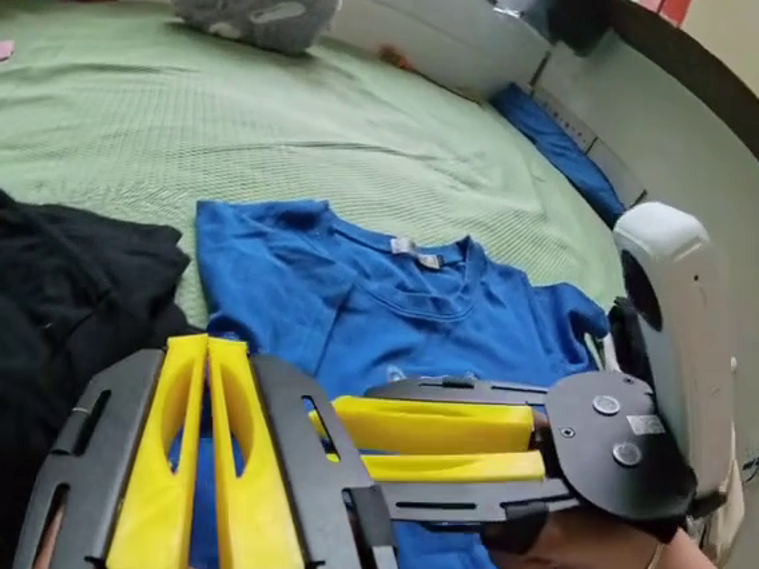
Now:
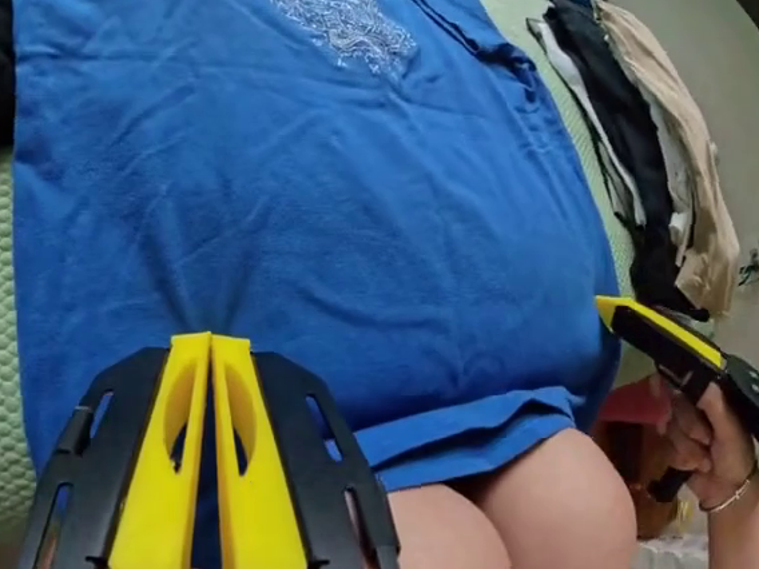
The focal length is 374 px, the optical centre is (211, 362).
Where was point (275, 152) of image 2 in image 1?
out of view
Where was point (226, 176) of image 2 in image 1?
out of view
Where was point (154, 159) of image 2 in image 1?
out of view
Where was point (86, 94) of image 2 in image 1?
out of view
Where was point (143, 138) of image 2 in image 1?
out of view
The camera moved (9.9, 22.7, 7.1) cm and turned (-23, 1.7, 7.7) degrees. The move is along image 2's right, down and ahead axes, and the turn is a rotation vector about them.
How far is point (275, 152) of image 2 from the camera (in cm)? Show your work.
Same point in image 1: out of view, so can't triangulate
Depth ≈ 20.9 cm
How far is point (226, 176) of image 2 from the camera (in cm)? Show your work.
Same point in image 1: out of view, so can't triangulate
Depth ≈ 20.3 cm
